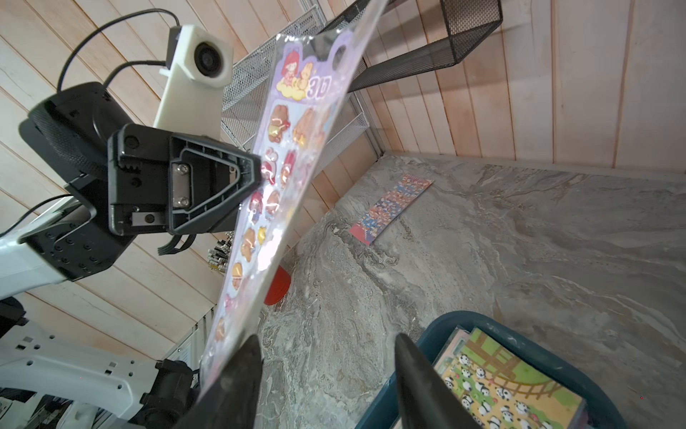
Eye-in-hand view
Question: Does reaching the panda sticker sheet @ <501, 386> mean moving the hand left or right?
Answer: Right, that's it.

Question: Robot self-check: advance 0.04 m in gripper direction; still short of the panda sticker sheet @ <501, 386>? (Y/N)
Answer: Y

